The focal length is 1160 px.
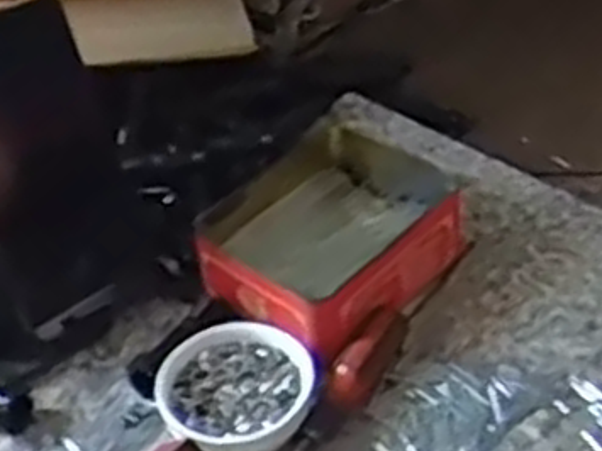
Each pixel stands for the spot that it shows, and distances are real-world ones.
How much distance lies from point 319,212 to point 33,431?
20.1 centimetres

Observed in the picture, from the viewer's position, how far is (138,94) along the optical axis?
72.9 centimetres

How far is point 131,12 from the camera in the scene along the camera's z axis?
28.85 inches

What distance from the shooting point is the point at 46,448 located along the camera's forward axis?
0.58 metres

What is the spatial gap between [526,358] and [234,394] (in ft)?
0.49

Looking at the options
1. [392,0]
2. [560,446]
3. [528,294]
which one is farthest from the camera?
[392,0]

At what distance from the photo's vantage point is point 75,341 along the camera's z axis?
2.081ft

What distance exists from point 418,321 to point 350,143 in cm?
11.9

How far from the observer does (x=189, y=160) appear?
0.67 m

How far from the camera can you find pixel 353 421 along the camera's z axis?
1.869ft

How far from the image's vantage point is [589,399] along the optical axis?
56.9 cm

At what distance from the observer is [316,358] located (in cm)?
56.8

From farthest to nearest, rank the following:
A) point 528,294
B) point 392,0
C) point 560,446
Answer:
1. point 392,0
2. point 528,294
3. point 560,446

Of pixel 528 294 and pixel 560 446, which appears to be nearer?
pixel 560 446

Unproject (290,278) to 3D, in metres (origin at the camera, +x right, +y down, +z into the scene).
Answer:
(-0.006, 0.030, 0.655)

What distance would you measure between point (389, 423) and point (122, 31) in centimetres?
30.5

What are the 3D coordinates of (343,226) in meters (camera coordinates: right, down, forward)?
(0.025, 0.000, 0.683)

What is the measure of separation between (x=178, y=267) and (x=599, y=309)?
23.1 cm

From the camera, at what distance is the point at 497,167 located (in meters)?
0.71

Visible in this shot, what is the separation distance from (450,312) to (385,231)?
69mm

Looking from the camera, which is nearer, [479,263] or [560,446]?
[560,446]

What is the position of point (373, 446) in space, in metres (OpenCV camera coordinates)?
(0.035, 0.105, 0.561)
